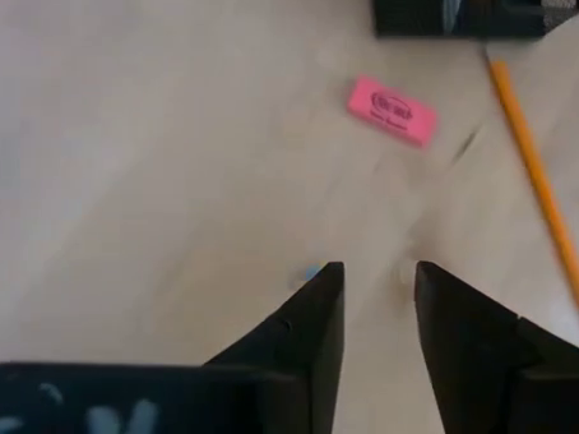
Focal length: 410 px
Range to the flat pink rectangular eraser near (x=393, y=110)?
23.0 centimetres
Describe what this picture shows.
A gripper's two dark fingers reach over a pale surface where a pink eraser and an orange pencil lie, with dark objects partly in view at the edges.
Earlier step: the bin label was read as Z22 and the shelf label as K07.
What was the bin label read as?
The bin label was read as Z22.
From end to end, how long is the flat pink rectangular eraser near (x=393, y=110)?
5.3 centimetres
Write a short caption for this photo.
Gripper above an eraser and pencil
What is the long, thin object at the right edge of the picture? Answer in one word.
Pencil
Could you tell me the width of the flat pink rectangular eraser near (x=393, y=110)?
2.2 centimetres
